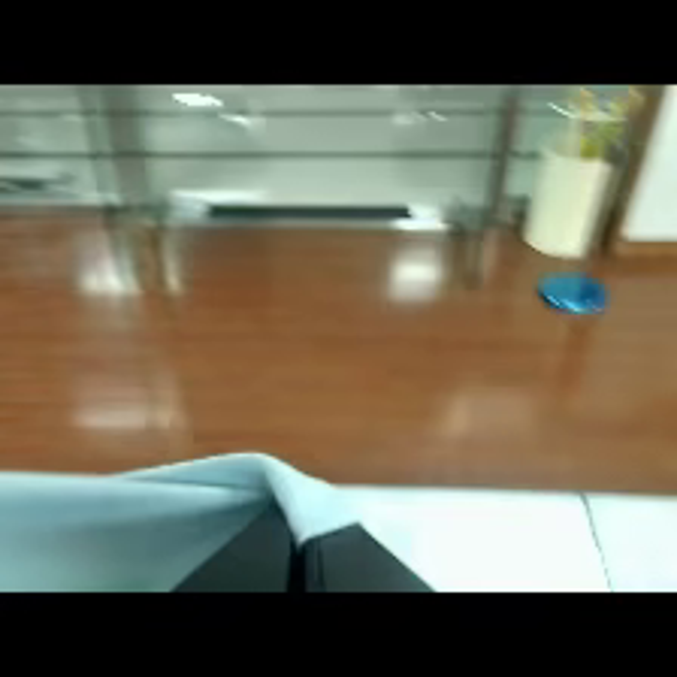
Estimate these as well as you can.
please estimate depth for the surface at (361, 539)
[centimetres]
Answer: 15.7 cm
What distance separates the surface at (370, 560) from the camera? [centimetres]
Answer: 14.7 cm
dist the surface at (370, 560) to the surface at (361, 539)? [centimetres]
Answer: 1.0 cm
